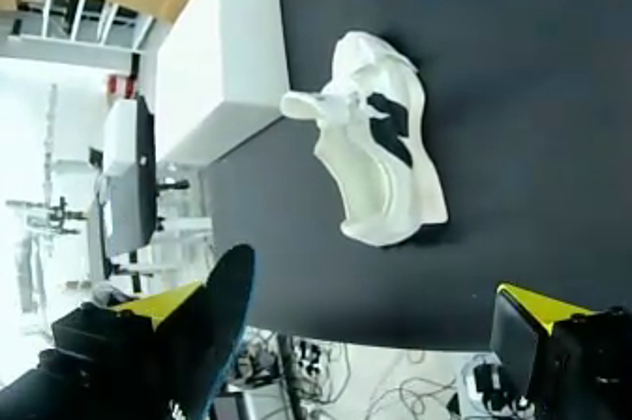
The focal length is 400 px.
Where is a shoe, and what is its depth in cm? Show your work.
Position in the image: (366, 111)
Endpoints: (323, 164), (420, 115)
Size in pixels = sqrt((420 - 323)**2 + (164 - 115)**2) = 109 px
Real size ~ 13.3 cm
Depth = focal length * real size / size in pixels = 400 * 13.3 / 109 = 48.8 cm
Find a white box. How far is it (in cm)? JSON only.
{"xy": [222, 60], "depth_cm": 61.6}
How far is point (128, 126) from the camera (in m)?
1.621
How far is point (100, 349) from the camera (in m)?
0.063
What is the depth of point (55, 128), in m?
3.440
